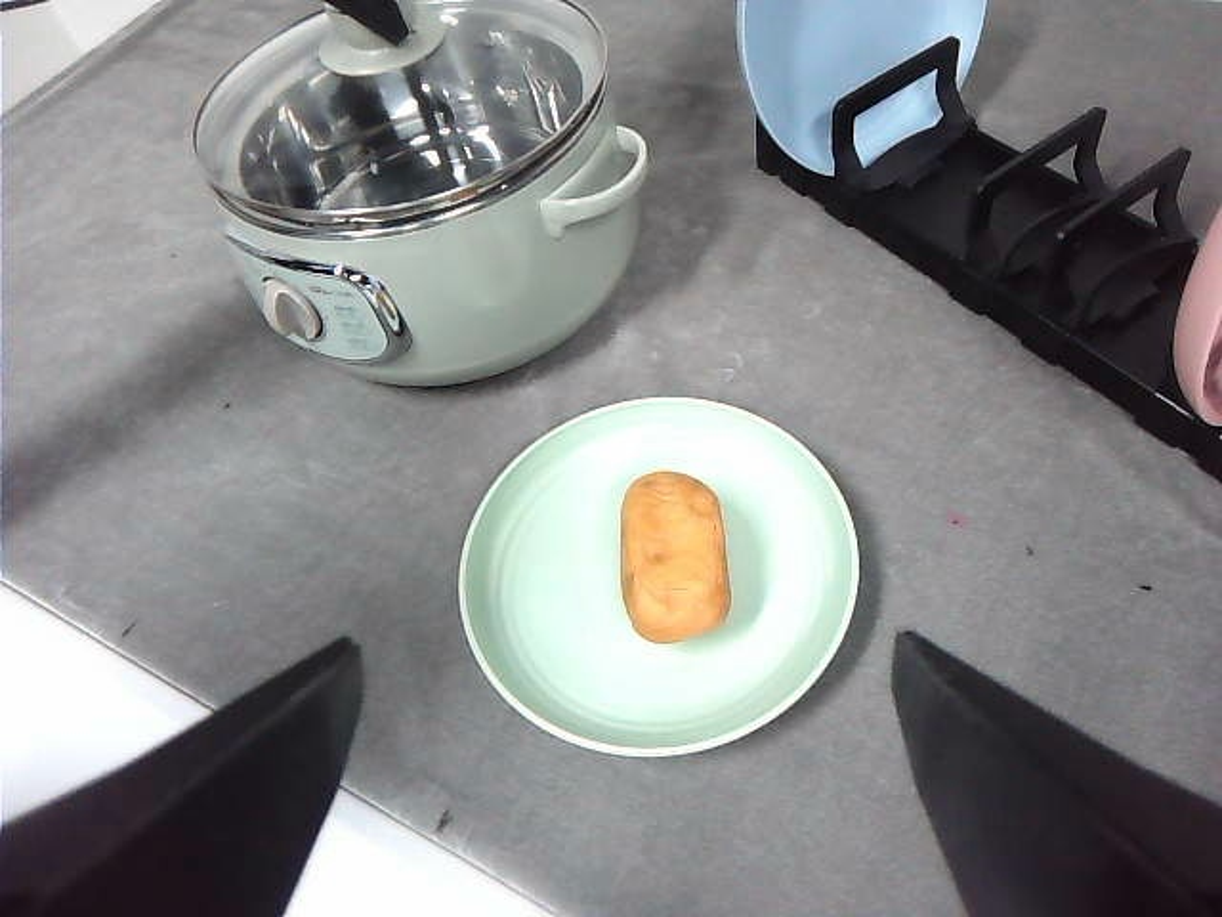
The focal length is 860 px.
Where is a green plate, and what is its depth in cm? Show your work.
Pixel: (554, 640)
Opposite edges: (462, 599), (856, 555)
Apparent span = sqrt((856 - 462)^2 + (599 - 555)^2) = 396 px
Physical span ≈ 19.6 cm
Distance = focal length * physical span / apparent span = 860 * 19.6 / 396 = 42.6 cm
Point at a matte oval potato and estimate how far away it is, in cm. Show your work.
Pixel: (673, 533)
Opposite edges: (621, 560), (724, 550)
Apparent span = sqrt((724 - 621)^2 + (560 - 550)^2) = 103 px
Physical span ≈ 4.8 cm
Distance = focal length * physical span / apparent span = 860 * 4.8 / 103 = 40.1 cm
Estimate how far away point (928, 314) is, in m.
0.53
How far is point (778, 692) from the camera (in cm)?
39.1
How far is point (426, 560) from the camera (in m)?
0.48
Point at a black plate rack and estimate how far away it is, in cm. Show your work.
Pixel: (1093, 319)
Opposite edges: (982, 311), (1101, 136)
Apparent span = sqrt((1101 - 982)^2 + (311 - 136)^2) = 212 px
Physical span ≈ 13.0 cm
Distance = focal length * physical span / apparent span = 860 * 13.0 / 212 = 52.7 cm
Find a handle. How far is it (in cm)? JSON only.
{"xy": [562, 211], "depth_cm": 45.4}
